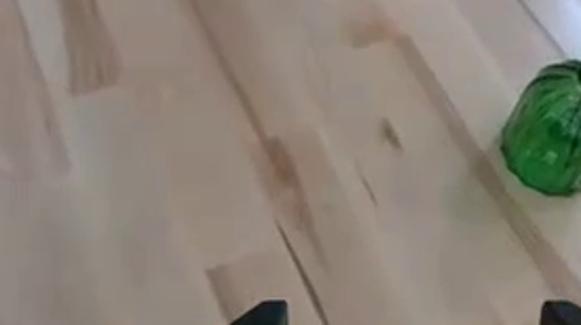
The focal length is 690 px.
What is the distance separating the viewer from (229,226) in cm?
36.5

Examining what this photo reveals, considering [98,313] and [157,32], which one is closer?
[98,313]

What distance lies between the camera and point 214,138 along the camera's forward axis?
39.5 cm

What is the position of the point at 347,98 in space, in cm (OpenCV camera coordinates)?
(3.5, -3.8, 41.7)

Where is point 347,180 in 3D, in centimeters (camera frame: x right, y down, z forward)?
(3.3, 1.0, 38.5)

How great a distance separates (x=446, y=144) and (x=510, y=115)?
0.05 meters

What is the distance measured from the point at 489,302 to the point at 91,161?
0.23 m

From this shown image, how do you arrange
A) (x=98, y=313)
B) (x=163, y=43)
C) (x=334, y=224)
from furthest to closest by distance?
(x=163, y=43) > (x=334, y=224) > (x=98, y=313)

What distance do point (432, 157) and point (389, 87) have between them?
2.18 inches

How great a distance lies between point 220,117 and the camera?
40.4cm

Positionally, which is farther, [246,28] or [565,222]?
[246,28]

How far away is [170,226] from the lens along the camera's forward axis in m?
0.36

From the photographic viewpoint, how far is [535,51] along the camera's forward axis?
450 mm

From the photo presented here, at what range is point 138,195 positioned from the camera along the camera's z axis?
14.67 inches

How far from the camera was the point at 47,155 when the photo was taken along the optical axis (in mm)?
383

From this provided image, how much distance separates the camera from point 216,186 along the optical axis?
37.8cm

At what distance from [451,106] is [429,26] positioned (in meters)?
0.07

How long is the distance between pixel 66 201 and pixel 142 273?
0.06m

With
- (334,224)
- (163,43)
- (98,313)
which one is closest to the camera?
(98,313)

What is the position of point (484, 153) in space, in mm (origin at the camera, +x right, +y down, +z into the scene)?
(116, -6, 401)

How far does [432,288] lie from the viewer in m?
0.35

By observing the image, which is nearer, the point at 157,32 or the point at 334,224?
the point at 334,224

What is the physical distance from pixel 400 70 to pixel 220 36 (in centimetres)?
11.3
